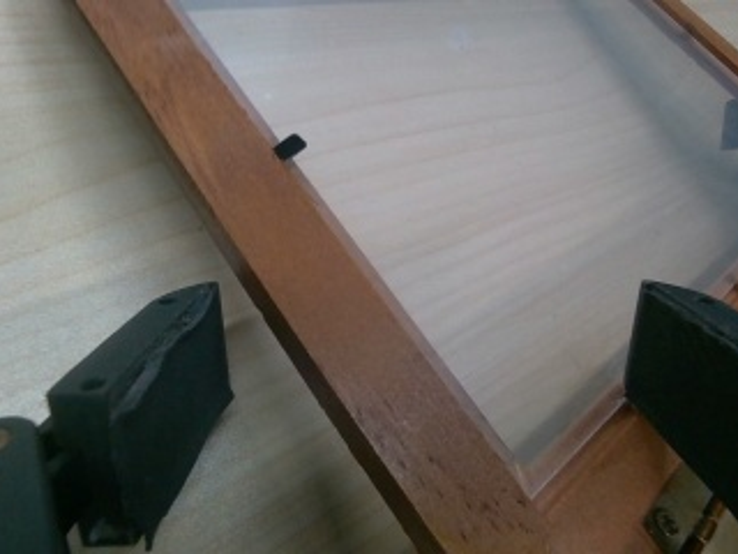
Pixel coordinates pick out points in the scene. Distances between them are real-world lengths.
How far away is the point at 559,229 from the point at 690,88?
183 millimetres

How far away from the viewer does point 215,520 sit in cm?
10.0

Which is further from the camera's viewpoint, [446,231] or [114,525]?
[446,231]

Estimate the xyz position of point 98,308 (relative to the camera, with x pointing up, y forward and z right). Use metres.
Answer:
(-0.007, 0.107, -0.058)

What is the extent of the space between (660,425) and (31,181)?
13.6 cm

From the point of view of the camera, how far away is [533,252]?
17.2cm

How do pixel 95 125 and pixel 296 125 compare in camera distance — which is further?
pixel 296 125

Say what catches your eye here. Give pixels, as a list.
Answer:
- clear pane (510,183)

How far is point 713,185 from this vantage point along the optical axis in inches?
9.81

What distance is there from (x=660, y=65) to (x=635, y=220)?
13.7cm

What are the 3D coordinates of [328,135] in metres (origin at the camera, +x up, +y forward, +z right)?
(0.044, 0.155, -0.012)

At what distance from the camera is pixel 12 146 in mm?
113

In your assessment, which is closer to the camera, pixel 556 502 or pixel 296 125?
pixel 556 502

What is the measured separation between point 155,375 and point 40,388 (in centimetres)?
4.7

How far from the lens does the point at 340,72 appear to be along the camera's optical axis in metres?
0.17

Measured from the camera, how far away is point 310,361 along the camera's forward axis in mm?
74

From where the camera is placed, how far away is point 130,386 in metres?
0.06

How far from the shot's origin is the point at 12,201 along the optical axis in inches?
4.27
